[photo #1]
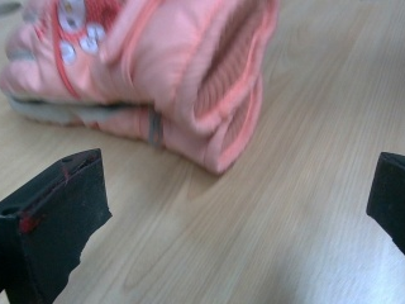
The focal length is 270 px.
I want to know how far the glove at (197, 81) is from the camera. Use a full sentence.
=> The picture puts the glove at (197, 81) at a depth of 0.142 meters.
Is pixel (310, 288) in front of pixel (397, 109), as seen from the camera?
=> Yep
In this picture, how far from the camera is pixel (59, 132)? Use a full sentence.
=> The distance from the camera to pixel (59, 132) comes out to 0.213 meters.
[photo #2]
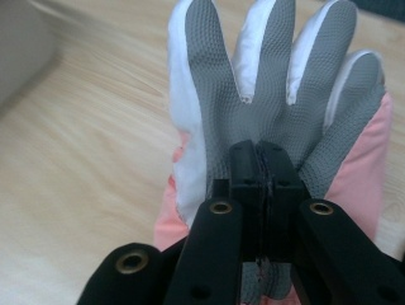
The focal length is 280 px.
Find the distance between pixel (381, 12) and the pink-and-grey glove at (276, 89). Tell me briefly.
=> Straight-line distance, pixel (381, 12) to the pink-and-grey glove at (276, 89): 1.334 meters.
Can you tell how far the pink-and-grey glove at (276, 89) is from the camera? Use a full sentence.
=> The pink-and-grey glove at (276, 89) lies at roughly 0.122 meters from the camera.
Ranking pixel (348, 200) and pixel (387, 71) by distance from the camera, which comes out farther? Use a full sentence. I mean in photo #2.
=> Between pixel (387, 71) and pixel (348, 200), the one that lies farther from the camera is pixel (387, 71).
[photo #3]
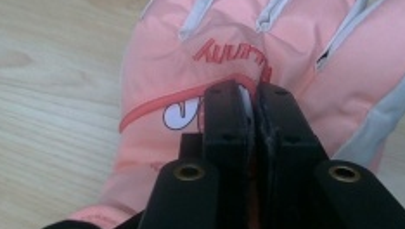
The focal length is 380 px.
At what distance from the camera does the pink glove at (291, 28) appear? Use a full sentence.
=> The estimated depth of the pink glove at (291, 28) from the camera is 0.129 meters.
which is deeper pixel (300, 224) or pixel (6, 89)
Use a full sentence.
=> Of pixel (300, 224) and pixel (6, 89), the more distant from the viewpoint is pixel (6, 89).
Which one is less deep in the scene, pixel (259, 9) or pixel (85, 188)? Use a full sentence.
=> Of pixel (259, 9) and pixel (85, 188), the camera is closer to pixel (259, 9).
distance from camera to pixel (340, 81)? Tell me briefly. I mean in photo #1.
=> The camera sees pixel (340, 81) at a depth of 0.228 meters.
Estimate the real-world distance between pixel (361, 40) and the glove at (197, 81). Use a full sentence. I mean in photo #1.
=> Measured in 3D, the distance from pixel (361, 40) to the glove at (197, 81) is 0.219 meters.
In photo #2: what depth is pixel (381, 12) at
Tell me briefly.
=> The camera sees pixel (381, 12) at a depth of 1.091 meters.
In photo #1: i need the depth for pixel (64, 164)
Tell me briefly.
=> Pixel (64, 164) appears at a camera distance of 0.077 meters.
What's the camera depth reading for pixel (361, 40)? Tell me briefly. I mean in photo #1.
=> Pixel (361, 40) has a depth from the camera of 0.268 meters.
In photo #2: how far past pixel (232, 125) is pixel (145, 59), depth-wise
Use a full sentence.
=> The offset in depth of pixel (145, 59) relative to pixel (232, 125) is 0.154 meters.
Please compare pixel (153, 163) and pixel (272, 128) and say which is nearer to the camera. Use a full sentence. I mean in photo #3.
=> Comparing how far pixel (153, 163) and pixel (272, 128) are from the camera, the nearer is pixel (272, 128).
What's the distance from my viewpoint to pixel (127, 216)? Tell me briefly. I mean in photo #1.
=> The distance from the camera to pixel (127, 216) is 0.162 meters.
